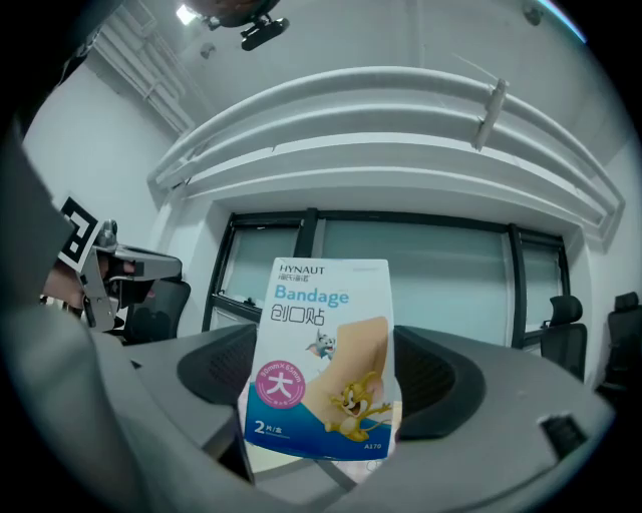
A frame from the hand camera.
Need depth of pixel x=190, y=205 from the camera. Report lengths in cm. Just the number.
137.9
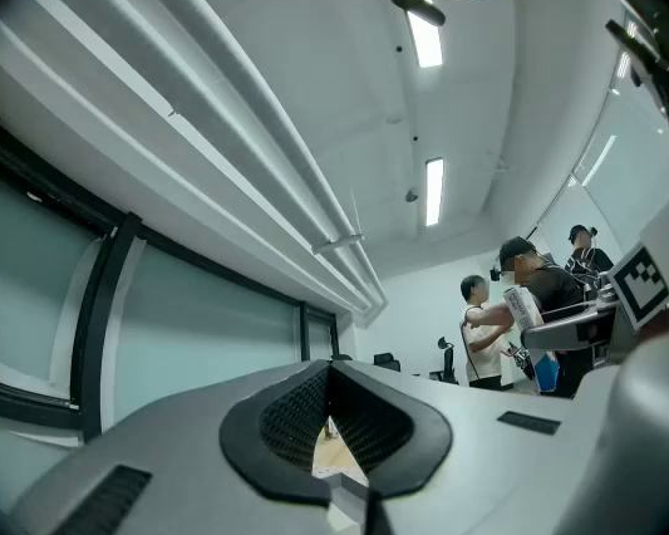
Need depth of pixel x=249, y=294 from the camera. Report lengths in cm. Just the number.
144.3
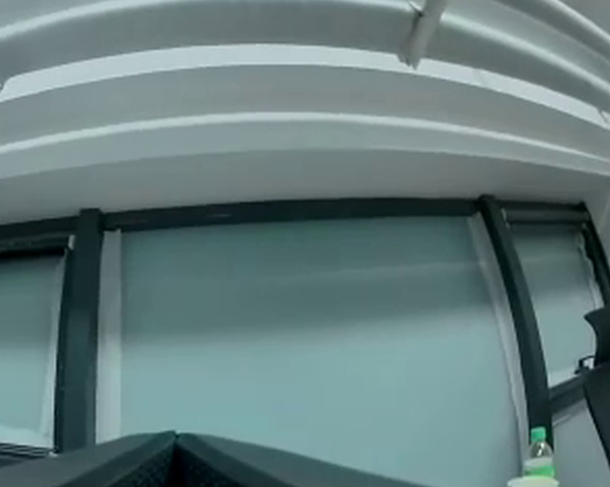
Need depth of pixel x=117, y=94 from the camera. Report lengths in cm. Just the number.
81.5
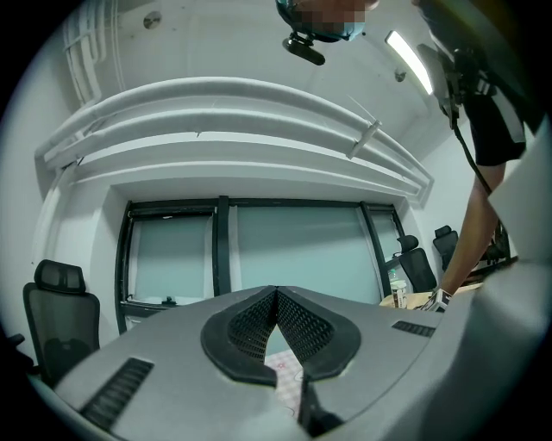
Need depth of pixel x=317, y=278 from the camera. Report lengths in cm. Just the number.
111.9
